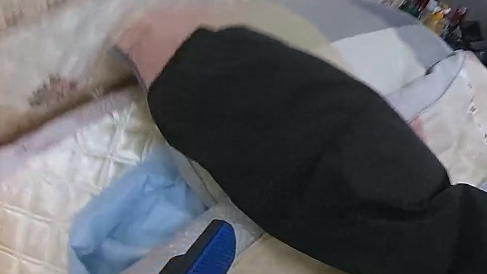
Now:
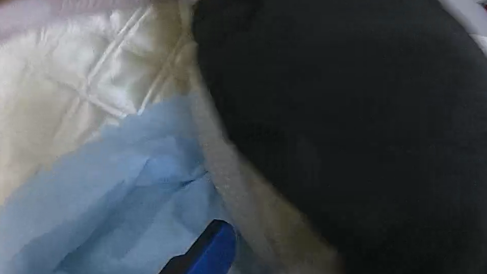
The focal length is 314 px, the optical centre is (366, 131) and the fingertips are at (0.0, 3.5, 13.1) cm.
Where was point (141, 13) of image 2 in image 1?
[129, 107]
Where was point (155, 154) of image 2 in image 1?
[151, 174]
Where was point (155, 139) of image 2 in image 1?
[151, 168]
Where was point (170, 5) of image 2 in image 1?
[143, 98]
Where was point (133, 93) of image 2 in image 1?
[136, 150]
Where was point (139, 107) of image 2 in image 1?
[141, 156]
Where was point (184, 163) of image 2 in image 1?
[169, 176]
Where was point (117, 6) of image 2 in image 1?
[114, 108]
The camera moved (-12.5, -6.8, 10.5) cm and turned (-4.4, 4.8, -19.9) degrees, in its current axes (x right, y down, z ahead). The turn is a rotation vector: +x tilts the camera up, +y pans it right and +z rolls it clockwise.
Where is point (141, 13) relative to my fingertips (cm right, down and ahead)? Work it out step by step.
In image 1: (129, 107)
Lens distortion: too large to triangulate
Depth: about 17.5 cm
Right of the camera: about -16.6 cm
Down from the camera: about -8.7 cm
Offset = (right, down, depth) - fingertips = (-16.6, -8.7, 17.5) - (0.0, 3.5, 13.1) = (-16.6, -12.2, 4.4) cm
Would the fingertips close on that exact spot? no
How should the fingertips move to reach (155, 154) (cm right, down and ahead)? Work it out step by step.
In image 1: (151, 174)
Lens distortion: too large to triangulate
Depth: about 13.6 cm
Right of the camera: about -11.0 cm
Down from the camera: about 1.2 cm
Offset = (right, down, depth) - fingertips = (-11.0, 1.2, 13.6) - (0.0, 3.5, 13.1) = (-11.0, -2.3, 0.5) cm
Would the fingertips close on that exact spot? no
